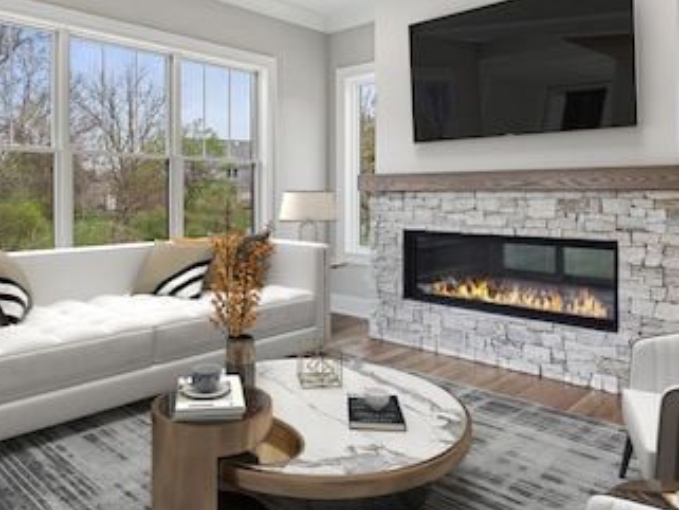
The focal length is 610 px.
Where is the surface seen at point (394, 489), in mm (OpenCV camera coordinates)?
(154, 693, 1960)

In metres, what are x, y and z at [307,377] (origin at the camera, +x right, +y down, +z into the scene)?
(-0.15, 0.52, 2.72)

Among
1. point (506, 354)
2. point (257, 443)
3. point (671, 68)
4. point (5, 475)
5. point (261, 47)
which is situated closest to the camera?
point (257, 443)

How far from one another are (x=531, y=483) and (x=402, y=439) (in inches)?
26.1

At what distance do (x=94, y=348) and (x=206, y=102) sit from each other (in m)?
2.47

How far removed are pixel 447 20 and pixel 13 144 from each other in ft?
9.66

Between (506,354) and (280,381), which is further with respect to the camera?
(506,354)

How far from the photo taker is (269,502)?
233cm

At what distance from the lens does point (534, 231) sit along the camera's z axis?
3951 millimetres

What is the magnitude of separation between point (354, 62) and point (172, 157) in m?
1.99

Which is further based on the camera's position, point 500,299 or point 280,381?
point 500,299

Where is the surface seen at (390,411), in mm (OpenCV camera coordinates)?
(174, 563, 2364)

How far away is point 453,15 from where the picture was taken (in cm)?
408

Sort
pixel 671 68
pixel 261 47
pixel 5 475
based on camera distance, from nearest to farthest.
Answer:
pixel 5 475
pixel 671 68
pixel 261 47

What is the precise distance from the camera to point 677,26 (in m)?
3.37

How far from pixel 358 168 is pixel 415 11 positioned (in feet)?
5.49

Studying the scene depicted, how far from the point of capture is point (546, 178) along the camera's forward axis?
3783 mm

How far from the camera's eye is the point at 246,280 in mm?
2215

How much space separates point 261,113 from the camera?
510cm

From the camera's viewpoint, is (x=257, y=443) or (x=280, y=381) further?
(x=280, y=381)

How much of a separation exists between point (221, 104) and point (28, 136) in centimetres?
164

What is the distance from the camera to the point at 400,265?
4.62 m

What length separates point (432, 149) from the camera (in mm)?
4419
